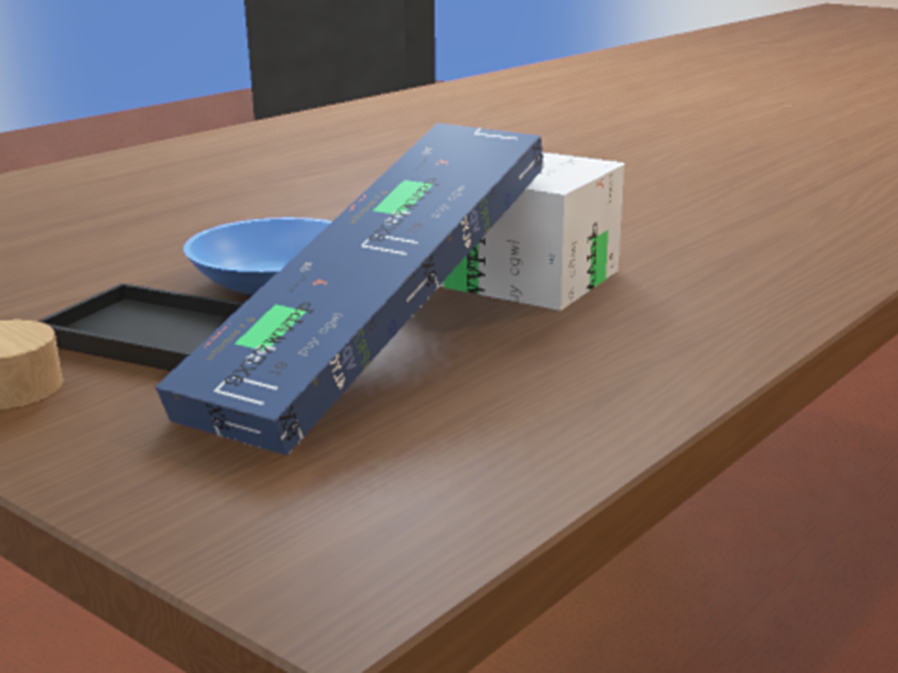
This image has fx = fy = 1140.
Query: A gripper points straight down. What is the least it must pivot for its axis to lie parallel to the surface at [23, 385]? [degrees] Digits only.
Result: 0
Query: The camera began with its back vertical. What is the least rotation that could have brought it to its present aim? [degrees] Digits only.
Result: 22
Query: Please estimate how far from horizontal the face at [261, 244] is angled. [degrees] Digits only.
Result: 45
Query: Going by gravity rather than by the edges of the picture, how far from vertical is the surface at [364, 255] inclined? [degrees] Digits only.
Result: 73
